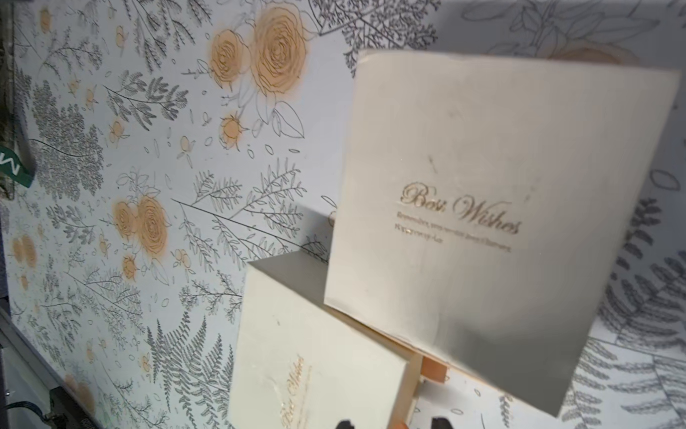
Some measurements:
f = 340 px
Guess how far the spot at (471, 96) is from the lens.
Answer:
Roughly 10.0 centimetres.
Depth of the spot at (543, 136) from the viewer?
Answer:
Close to 8.9 centimetres.
How far into the scene is the spot at (436, 372), counting from the camera?
Answer:
Maybe 14.5 centimetres.
